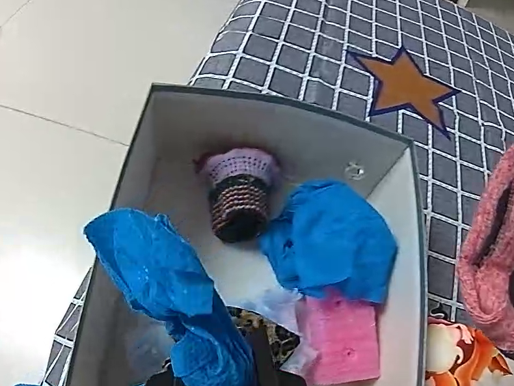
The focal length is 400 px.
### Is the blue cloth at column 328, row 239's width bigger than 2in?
Yes.

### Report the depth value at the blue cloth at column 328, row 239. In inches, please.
Somewhere near 10.6in.

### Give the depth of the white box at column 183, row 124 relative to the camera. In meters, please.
The white box at column 183, row 124 sits about 0.297m away.

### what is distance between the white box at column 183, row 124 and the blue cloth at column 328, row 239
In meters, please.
Best guess: 0.138m.

